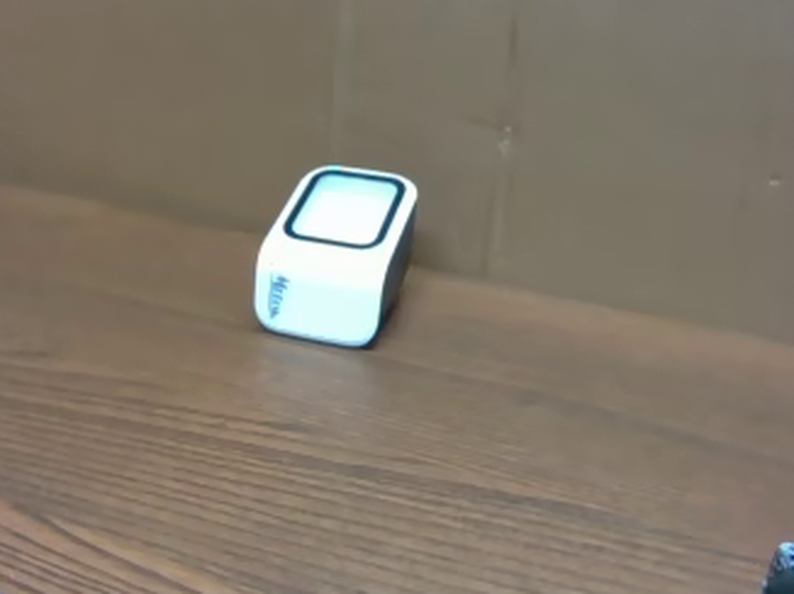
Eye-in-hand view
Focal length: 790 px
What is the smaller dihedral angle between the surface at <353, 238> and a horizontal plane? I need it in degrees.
18 deg

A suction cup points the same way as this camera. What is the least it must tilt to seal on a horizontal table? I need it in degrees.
65 deg

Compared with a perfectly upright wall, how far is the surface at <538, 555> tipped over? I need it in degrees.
90 deg

